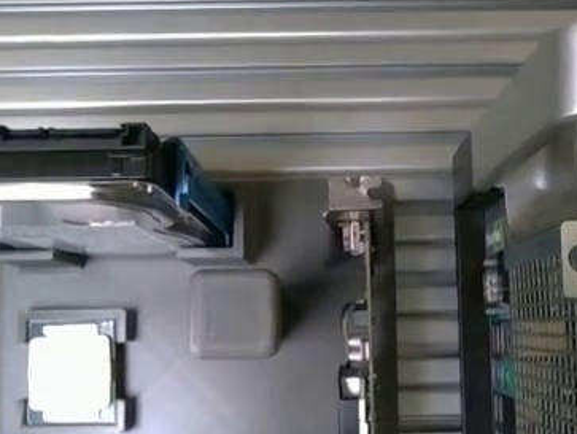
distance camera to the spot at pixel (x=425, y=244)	34.5 centimetres
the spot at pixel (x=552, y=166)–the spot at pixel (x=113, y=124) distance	24.7 centimetres
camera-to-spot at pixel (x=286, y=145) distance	36.1 centimetres
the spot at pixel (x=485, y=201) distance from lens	31.2 centimetres
